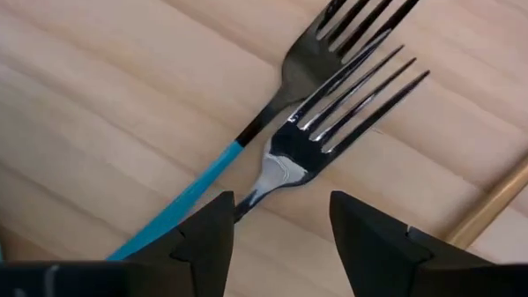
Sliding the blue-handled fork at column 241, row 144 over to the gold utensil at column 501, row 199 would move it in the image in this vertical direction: down.
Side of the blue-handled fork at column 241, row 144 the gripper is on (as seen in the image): right
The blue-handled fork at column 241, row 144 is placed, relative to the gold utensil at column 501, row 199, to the left in this shot.
